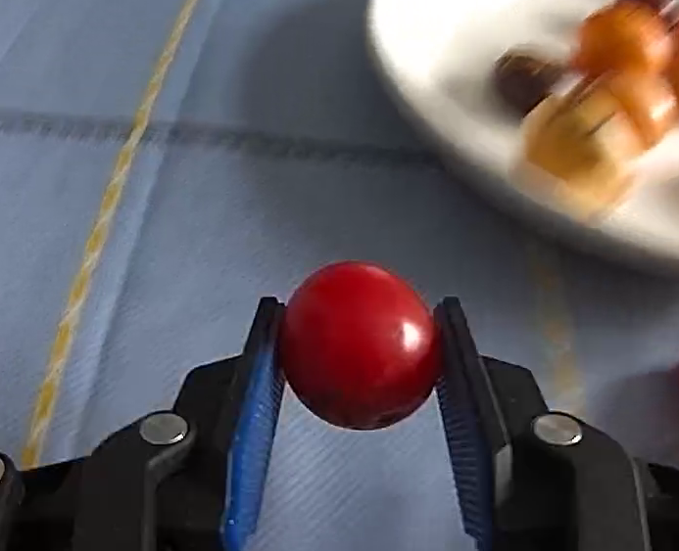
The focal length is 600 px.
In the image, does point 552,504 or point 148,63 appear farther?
point 148,63

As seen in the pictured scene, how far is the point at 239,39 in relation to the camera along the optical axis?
0.916ft

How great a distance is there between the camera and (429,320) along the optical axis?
114mm

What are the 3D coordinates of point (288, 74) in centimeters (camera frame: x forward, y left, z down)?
(26.6, 2.4, -9.2)

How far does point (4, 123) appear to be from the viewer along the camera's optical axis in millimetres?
225

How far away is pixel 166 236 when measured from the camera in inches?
8.02

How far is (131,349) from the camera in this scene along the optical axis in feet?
0.581

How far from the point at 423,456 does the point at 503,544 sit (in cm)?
9.8

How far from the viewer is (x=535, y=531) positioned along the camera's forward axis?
70 millimetres

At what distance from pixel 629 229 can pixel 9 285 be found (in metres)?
0.202

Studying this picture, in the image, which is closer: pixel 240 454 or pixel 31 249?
pixel 240 454

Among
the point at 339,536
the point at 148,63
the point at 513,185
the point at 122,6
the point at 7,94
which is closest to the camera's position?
the point at 339,536

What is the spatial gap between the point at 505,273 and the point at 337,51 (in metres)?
0.145

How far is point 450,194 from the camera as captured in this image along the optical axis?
230 mm

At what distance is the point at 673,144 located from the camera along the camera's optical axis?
254 millimetres

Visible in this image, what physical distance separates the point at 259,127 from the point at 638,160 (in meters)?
0.167

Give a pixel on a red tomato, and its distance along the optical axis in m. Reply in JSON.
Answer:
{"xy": [361, 344], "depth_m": 0.106}

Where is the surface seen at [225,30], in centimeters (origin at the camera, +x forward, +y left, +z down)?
(28.3, 5.9, -12.2)
